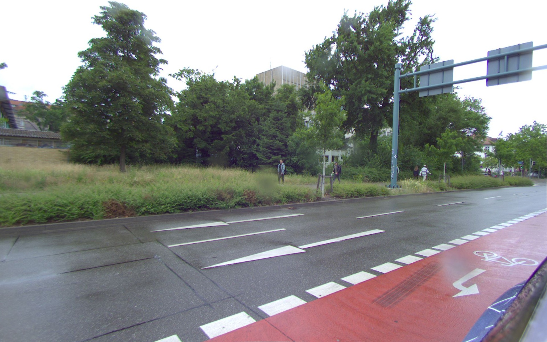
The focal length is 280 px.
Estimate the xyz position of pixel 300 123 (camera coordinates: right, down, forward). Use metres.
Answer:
(2.76, -3.85, 25.52)

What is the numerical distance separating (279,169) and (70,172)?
1153cm

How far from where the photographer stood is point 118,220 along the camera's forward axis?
7.66m

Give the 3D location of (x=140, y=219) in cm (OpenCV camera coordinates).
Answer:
(-365, 140, 797)

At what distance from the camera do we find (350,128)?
123ft

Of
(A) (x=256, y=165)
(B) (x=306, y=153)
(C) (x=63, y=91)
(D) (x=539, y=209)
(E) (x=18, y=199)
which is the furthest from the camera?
(A) (x=256, y=165)

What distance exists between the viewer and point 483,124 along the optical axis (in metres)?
37.0

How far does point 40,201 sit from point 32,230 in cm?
79

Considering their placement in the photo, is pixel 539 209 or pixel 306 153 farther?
pixel 306 153

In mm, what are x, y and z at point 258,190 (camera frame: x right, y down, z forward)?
(-452, 850, 11017)

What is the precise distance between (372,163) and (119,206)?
24183mm

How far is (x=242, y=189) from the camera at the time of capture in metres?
10.5

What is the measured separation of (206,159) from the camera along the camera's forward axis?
2878 cm

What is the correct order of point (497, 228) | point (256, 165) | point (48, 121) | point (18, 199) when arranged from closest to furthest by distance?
point (18, 199), point (497, 228), point (256, 165), point (48, 121)

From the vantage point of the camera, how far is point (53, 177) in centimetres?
1272

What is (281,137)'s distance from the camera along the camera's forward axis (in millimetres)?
25058

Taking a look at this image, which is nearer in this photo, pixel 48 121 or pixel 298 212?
pixel 298 212

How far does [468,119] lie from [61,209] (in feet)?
150

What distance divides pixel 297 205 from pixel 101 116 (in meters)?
13.6

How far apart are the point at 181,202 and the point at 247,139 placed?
21426 mm

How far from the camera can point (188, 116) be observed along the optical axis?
1008 inches

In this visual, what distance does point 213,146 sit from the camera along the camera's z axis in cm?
2682
